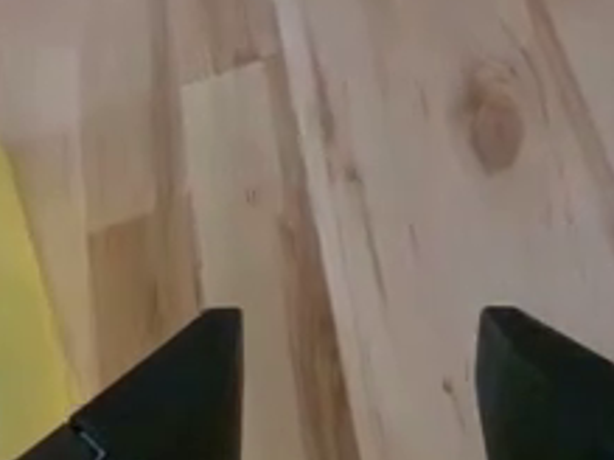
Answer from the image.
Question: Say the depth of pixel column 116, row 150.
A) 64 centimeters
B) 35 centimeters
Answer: B) 35 centimeters

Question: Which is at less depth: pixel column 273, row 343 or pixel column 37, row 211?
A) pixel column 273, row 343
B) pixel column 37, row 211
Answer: A) pixel column 273, row 343

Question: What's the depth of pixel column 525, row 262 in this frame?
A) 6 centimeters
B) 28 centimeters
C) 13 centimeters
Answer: B) 28 centimeters

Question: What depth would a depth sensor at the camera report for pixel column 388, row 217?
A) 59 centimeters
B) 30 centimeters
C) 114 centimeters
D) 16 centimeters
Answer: B) 30 centimeters

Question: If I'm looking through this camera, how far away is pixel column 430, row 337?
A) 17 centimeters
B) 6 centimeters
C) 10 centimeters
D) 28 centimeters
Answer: D) 28 centimeters

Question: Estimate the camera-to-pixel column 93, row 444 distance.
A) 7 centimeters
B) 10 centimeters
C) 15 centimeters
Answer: A) 7 centimeters

